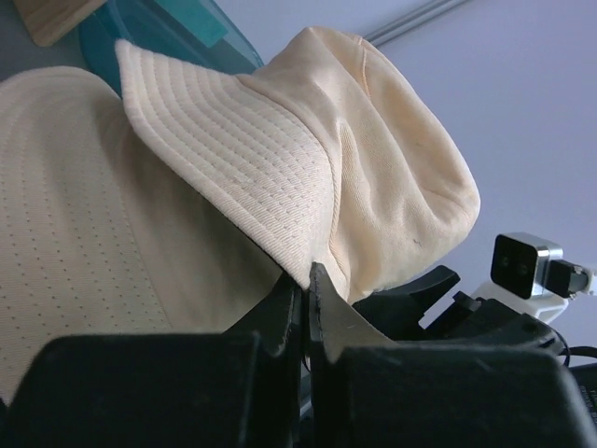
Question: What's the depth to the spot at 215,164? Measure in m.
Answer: It's 0.123 m away.

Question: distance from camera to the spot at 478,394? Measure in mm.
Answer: It's roughly 31 mm from the lens.

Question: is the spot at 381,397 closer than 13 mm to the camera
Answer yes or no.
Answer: no

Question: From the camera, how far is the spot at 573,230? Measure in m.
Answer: Somewhere near 0.722 m.

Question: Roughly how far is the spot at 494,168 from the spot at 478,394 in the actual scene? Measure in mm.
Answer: Roughly 860 mm.

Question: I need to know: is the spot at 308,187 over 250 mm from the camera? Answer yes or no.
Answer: no

